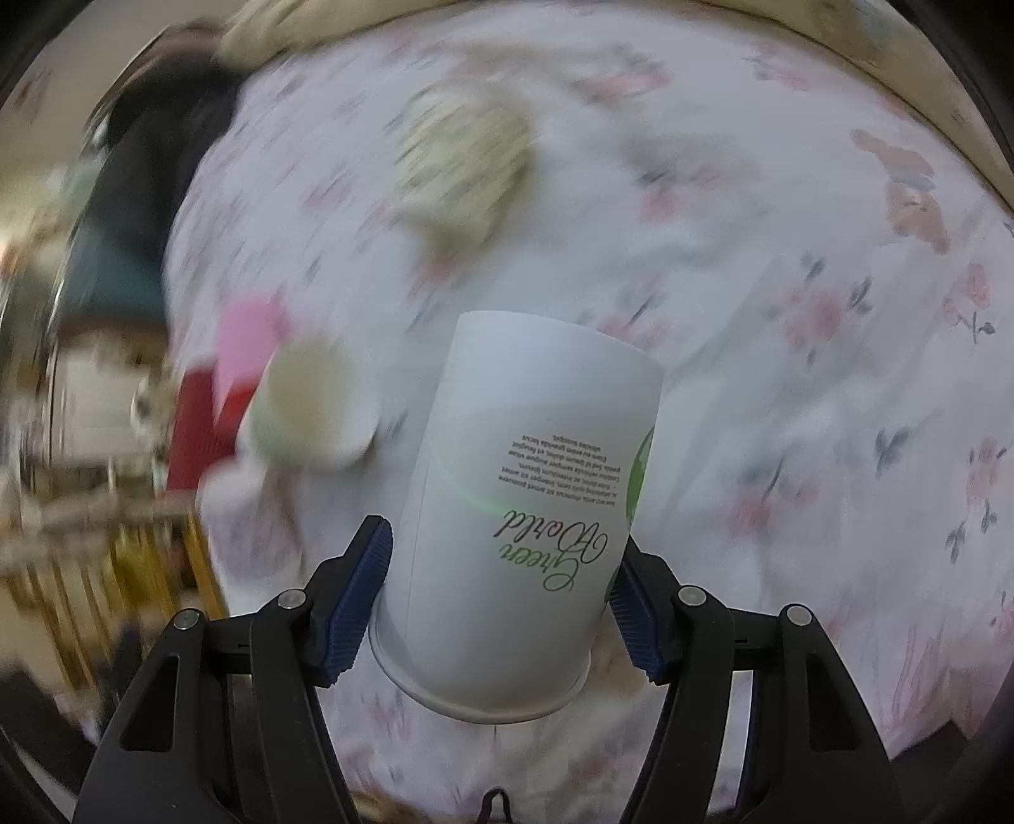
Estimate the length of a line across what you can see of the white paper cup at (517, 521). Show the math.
Actual size ~ 5.0 cm
Endpoints: (408, 490), (622, 552)
Size in pixels = sqrt((622 - 408)**2 + (552 - 490)**2) = 223 px
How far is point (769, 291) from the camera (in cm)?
12.6
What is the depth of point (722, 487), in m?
0.140
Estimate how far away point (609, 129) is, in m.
0.156
